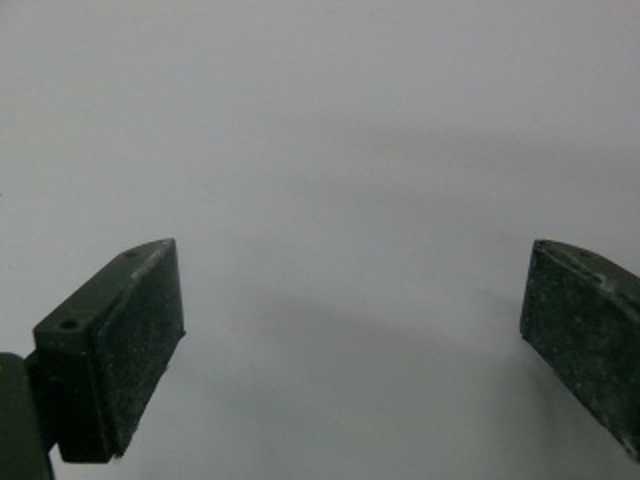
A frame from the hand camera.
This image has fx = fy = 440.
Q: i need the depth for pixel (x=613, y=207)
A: 0.112 m
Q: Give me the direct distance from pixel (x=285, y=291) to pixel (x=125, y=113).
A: 0.109 m
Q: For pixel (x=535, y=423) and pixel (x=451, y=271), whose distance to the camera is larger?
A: pixel (x=451, y=271)
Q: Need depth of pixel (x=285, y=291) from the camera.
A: 0.121 m
